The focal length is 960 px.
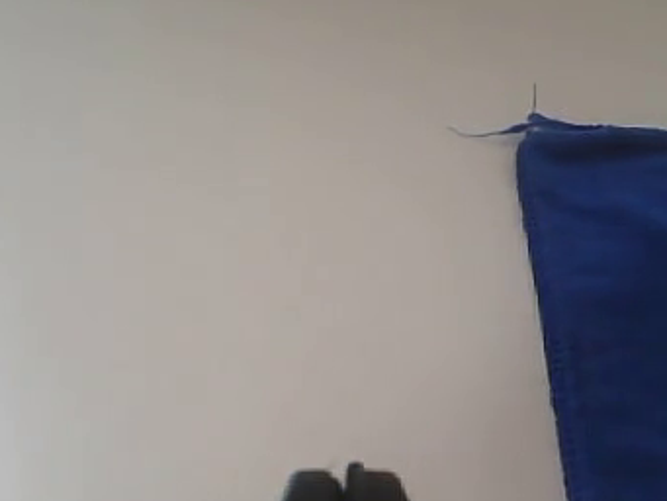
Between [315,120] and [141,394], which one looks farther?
[315,120]

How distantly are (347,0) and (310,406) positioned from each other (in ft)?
1.10

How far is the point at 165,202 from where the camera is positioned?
40.3 cm

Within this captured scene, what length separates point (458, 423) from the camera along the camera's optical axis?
308 mm

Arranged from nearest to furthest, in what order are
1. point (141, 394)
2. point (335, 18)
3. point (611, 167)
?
point (141, 394) → point (611, 167) → point (335, 18)

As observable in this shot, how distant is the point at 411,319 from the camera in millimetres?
349

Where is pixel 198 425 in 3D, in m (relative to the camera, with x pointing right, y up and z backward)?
(-0.043, -0.055, -0.303)

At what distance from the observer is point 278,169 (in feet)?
1.41

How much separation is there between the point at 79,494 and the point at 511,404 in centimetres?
14.0

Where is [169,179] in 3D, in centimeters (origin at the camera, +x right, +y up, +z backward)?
(-7.1, 3.1, -41.7)

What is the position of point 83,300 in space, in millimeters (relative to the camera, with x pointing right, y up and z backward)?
(-91, -18, -350)

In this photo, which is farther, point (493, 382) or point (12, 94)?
point (12, 94)

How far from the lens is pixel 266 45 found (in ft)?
1.73

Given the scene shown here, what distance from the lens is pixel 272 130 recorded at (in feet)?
1.50

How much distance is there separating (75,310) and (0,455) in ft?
0.22

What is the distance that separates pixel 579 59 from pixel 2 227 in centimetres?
31.4

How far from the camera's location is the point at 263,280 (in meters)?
0.36

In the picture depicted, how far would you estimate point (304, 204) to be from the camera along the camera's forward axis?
406 mm

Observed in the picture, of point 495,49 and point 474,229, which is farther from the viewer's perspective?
point 495,49

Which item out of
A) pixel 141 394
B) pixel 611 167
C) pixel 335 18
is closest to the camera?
pixel 141 394

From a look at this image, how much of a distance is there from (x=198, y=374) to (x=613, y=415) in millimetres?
137

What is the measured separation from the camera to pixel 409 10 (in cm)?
57.2
